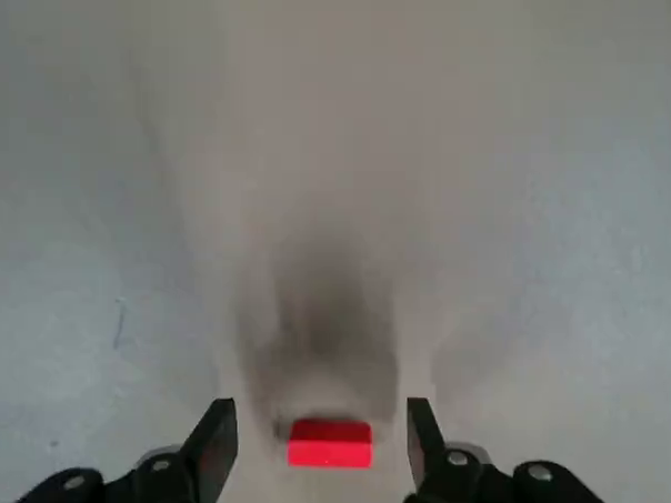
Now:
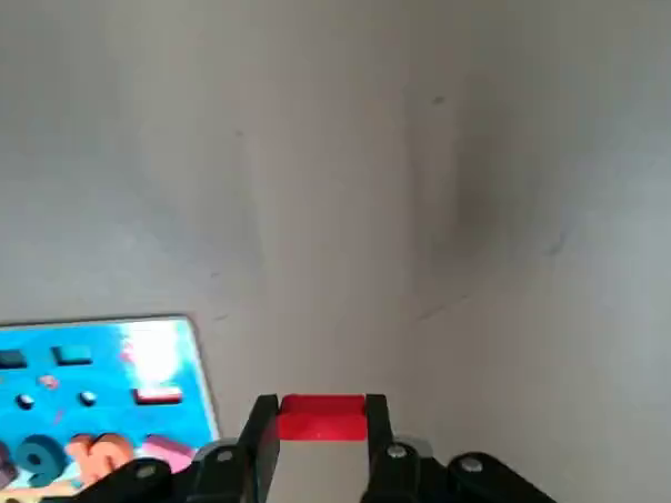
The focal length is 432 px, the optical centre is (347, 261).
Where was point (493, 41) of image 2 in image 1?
out of view
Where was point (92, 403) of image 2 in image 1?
out of view
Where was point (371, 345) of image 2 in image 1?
out of view
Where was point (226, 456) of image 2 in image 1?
on the gripper
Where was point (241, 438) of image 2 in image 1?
on the gripper
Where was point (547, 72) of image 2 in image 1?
[8, 102]
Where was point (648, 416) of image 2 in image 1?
out of view
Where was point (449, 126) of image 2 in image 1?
out of view
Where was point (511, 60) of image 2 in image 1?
out of view
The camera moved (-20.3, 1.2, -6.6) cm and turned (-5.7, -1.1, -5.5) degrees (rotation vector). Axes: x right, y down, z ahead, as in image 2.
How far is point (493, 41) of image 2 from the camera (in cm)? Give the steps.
Match in image 1: out of view, so can't triangulate
Depth ≈ 20.4 cm
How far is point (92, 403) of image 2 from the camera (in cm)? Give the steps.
Match in image 1: out of view, so can't triangulate
Depth ≈ 28.6 cm
